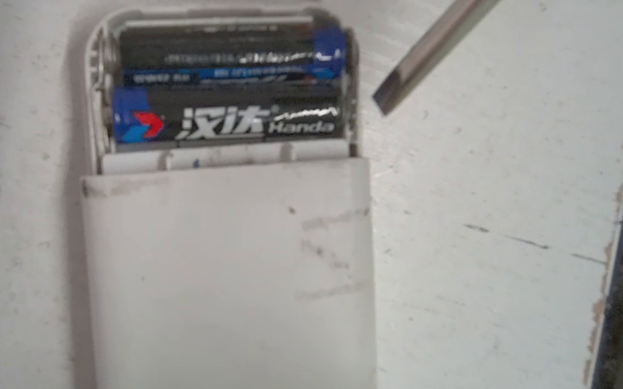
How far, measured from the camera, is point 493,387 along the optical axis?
126 millimetres

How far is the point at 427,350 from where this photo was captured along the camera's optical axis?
11.9 cm

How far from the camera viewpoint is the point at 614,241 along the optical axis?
0.139 meters

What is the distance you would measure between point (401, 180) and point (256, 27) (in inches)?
2.02

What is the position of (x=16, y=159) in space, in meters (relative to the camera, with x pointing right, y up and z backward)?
(-0.058, 0.006, -0.082)

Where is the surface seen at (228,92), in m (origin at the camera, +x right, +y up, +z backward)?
(-0.014, 0.016, -0.076)

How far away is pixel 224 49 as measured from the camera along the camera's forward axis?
0.076 m

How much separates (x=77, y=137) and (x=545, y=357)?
0.123 metres

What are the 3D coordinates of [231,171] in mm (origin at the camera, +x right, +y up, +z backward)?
(-13, 3, -73)

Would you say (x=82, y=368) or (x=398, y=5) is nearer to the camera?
(x=82, y=368)

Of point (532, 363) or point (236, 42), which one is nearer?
point (236, 42)

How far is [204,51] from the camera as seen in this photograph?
2.96 inches

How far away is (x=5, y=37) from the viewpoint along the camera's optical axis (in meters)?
0.080

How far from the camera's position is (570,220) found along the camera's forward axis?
13.3 cm

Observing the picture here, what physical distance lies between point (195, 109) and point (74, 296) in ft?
0.151

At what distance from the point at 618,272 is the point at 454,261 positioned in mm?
50

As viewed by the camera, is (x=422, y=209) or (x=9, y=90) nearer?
(x=9, y=90)

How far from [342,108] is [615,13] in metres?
0.093

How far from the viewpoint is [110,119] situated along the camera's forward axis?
0.071m

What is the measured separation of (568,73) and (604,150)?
0.070 feet

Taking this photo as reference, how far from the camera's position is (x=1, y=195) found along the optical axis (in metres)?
0.082
